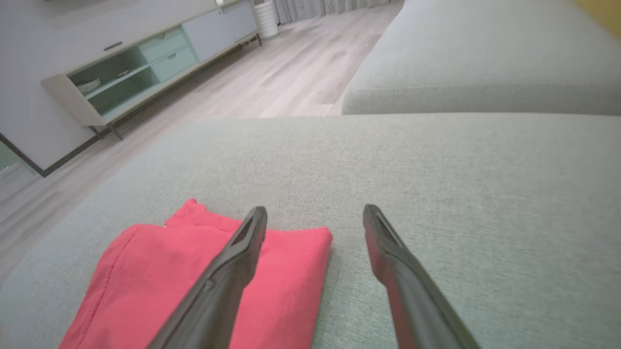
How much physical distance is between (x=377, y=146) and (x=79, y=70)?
208.7cm

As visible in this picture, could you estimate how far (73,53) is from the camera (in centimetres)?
156.9

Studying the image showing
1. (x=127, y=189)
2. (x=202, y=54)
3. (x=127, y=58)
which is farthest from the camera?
(x=202, y=54)

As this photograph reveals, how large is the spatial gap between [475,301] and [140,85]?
2.458 meters

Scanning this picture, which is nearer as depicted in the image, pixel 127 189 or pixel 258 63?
pixel 127 189

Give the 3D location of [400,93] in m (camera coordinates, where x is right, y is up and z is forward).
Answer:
(0.190, 0.212, 0.504)

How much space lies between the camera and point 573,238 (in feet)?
0.534

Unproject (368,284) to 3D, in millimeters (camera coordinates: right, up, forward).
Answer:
(43, -68, 179)

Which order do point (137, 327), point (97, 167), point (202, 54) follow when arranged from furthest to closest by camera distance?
point (202, 54) > point (97, 167) > point (137, 327)

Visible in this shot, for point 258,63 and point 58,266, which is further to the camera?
point 258,63

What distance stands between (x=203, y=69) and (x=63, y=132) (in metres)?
1.568

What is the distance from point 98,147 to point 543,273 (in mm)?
2386

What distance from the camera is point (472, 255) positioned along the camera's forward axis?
17.3 centimetres

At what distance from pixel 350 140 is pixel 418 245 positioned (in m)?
0.180

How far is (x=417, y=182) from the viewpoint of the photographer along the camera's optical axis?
0.773 feet

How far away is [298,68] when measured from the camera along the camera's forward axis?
184.6 cm

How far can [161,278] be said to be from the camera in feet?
0.666

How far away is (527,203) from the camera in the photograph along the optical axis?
7.49 inches

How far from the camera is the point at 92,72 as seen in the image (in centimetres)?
163.3

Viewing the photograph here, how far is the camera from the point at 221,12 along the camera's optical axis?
225.0cm

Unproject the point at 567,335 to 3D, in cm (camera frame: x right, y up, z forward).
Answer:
(14.9, -8.3, 12.9)

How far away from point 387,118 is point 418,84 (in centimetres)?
19.9

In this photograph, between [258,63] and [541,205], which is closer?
[541,205]
